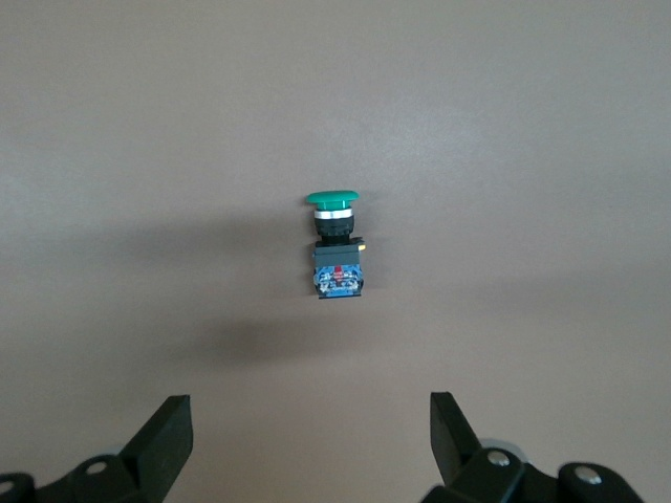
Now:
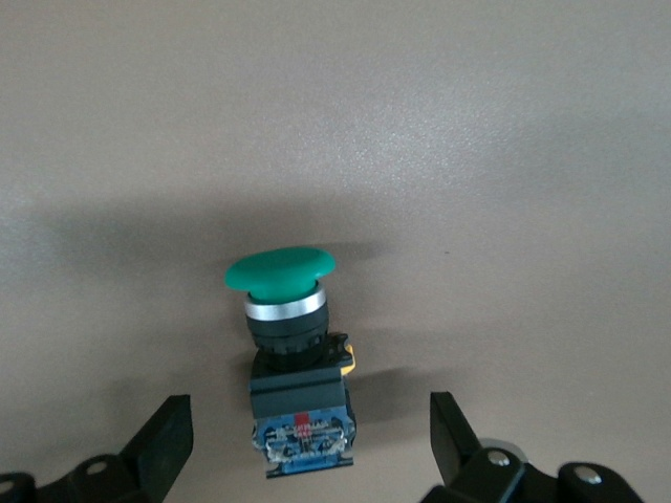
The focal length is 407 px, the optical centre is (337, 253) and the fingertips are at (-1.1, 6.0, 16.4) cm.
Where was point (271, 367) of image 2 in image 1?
[324, 242]
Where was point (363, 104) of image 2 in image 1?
[378, 120]
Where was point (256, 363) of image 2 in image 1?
[317, 243]
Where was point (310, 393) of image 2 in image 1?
[343, 256]
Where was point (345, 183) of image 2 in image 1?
[366, 160]
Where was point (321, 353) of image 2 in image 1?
[349, 240]
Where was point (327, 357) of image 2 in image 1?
[351, 242]
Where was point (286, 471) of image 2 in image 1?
[328, 295]
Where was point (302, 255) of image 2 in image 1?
[342, 192]
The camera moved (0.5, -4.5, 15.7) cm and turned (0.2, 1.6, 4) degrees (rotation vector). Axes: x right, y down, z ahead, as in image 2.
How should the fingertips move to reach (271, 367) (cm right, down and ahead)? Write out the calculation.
Match in image 1: (324, 242)
Lens distortion: small
With the camera's turn undone = (324, 242) rotated by (-0.2, -1.6, -4) degrees = (312, 245)
Shift in y = 245 - 367 = -122 px
Pixels from centre = 245 - 253 = -8 px
Depth = (focal length * move down - pixels from centre * move ahead) / shift = (407 * (-4.5) - (-8) * 15.7) / (-122) = (-1831.5 - (-125.6)) / (-122) = -1705.9 / (-122) = 14.0 cm
Right of the camera = (x - centre x) * depth / focal length = (271 - 337) * 14.0 / 407 = -2.3 cm
Down from the camera = (y - centre y) * depth / focal length = (367 - 253) * 14.0 / 407 = 3.9 cm
From the fingertips = (right, down, depth) - fingertips = (-2.3, 3.9, 14.0) - (-1.1, 6.0, 16.4) = (-1.2, -2.1, -2.4) cm
Between the fingers? no
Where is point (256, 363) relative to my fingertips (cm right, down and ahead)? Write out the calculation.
Match in image 1: (317, 243)
Lens distortion: small
With the camera's turn undone = (317, 243) rotated by (-0.2, -1.6, -4) degrees = (305, 246)
Shift in y = 246 - 363 = -117 px
Pixels from centre = 246 - 253 = -7 px
Depth = (focal length * move down - pixels from centre * move ahead) / shift = (407 * (-4.5) - (-7) * 15.7) / (-117) = (-1831.5 - (-109.9)) / (-117) = -1721.6 / (-117) = 14.7 cm
Right of the camera = (x - centre x) * depth / focal length = (256 - 337) * 14.7 / 407 = -2.9 cm
Down from the camera = (y - centre y) * depth / focal length = (363 - 253) * 14.7 / 407 = 4.0 cm
From the fingertips = (right, down, depth) - fingertips = (-2.9, 4.0, 14.7) - (-1.1, 6.0, 16.4) = (-1.8, -2.0, -1.7) cm
Between the fingers? no
